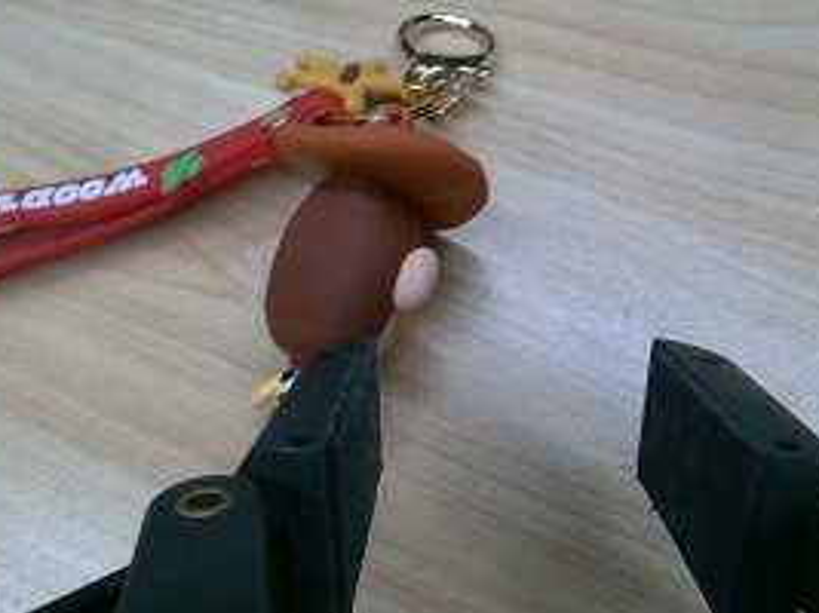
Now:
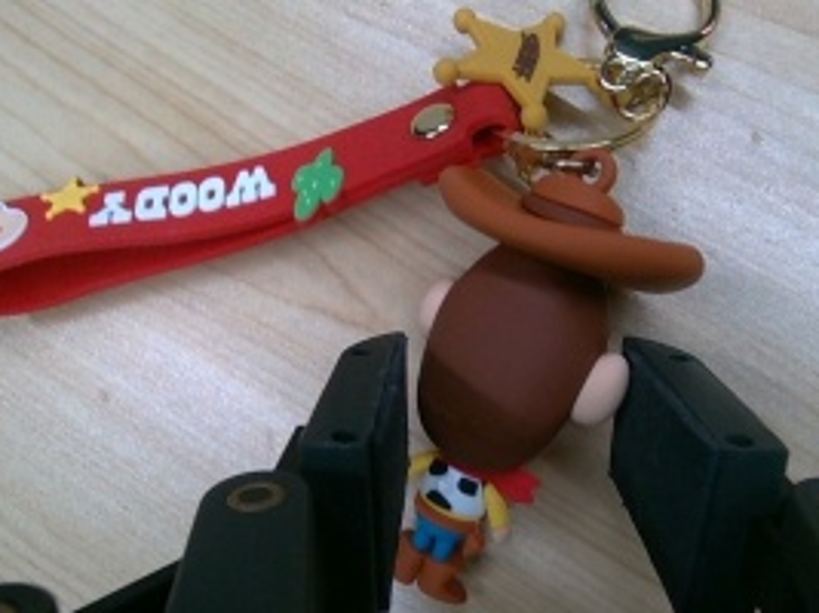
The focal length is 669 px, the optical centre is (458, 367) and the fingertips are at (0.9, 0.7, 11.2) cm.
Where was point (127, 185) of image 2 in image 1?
[17, 190]
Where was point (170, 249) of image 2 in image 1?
[50, 235]
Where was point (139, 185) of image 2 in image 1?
[28, 189]
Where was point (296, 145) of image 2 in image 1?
[167, 155]
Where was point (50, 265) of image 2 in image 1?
out of view
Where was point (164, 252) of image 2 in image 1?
[44, 239]
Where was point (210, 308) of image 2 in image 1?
[87, 294]
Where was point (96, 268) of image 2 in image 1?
out of view
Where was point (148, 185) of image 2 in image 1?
[36, 189]
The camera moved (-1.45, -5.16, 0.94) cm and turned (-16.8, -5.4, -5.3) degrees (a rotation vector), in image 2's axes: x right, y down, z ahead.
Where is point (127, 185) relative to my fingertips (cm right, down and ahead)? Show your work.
Same point in image 1: (17, 190)
Lens distortion: small
Corrected for the turn = (17, 190) rotated by (16.8, 5.4, 5.3) degrees = (78, -69)
Parallax in y = -69 - 185 = -254 px
Pixels from centre = -69 - 367 = -436 px
Depth = (focal length × move down - pixels from centre × move ahead) / parallax = (669 × (-5.16) - (-436) × 0.94) / (-254) = (-3452.04 - (-409.84)) / (-254) = -3042.2 / (-254) = 12.0 cm
Right of the camera = (x - centre x) × depth / focal length = (127 - 458) × 12.0 / 669 = -5.9 cm
Down from the camera = (y - centre y) × depth / focal length = (185 - 367) × 12.0 / 669 = -3.3 cm
Offset = (right, down, depth) - fingertips = (-5.9, -3.3, 12.0) - (0.9, 0.7, 11.2) = (-6.8, -4.0, 0.8) cm
Would closing now pinch that exact spot? no
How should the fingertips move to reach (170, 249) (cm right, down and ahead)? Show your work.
Same point in image 1: (50, 235)
Lens distortion: small
Corrected for the turn = (50, 235) rotated by (16.8, 5.4, 5.3) degrees = (115, -13)
Parallax in y = -13 - 249 = -262 px
Pixels from centre = -13 - 367 = -380 px
Depth = (focal length × move down - pixels from centre × move ahead) / parallax = (669 × (-5.16) - (-380) × 0.94) / (-262) = (-3452.04 - (-357.2)) / (-262) = -3094.84 / (-262) = 11.8 cm
Right of the camera = (x - centre x) × depth / focal length = (170 - 458) × 11.8 / 669 = -5.1 cm
Down from the camera = (y - centre y) × depth / focal length = (249 - 367) × 11.8 / 669 = -2.1 cm
Offset = (right, down, depth) - fingertips = (-5.1, -2.1, 11.8) - (0.9, 0.7, 11.2) = (-6.0, -2.8, 0.6) cm
Would closing now pinch that exact spot? no
